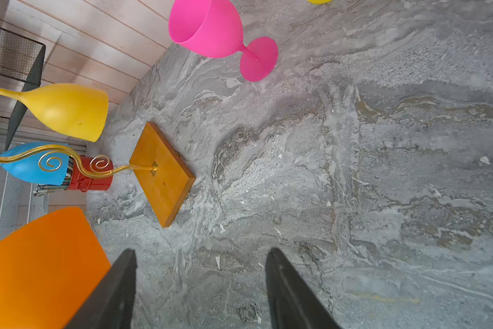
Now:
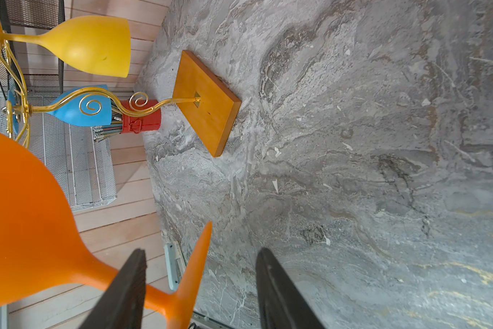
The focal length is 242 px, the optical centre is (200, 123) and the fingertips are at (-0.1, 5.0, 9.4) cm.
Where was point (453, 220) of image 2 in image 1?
[347, 300]
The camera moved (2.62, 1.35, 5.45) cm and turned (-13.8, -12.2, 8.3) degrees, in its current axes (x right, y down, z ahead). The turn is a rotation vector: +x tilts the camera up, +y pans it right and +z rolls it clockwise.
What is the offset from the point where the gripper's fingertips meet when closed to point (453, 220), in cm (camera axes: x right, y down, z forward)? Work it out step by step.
In image 1: (347, 300)
Lens distortion: small
With the camera's turn undone = (347, 300) rotated by (13.8, 12.2, -8.3) degrees = (424, 218)
Parallax in x = 424 - 453 = -29 px
Pixels from centre = 424 - 200 = 224 px
Depth = (focal length * move right - pixels from centre * move ahead) / parallax = (242 * 2.62 - 224 * 5.45) / (-29) = (634.04 - 1220.8) / (-29) = -586.76 / (-29) = 20.2 cm
Right of the camera ≈ 21.3 cm
Down from the camera ≈ 7.5 cm
From the fingertips = (right, down, depth) - fingertips = (21.3, 7.5, 20.2) - (-0.1, 5.0, 9.4) = (21.4, 2.5, 10.8) cm
Would the fingertips close on that exact spot? no
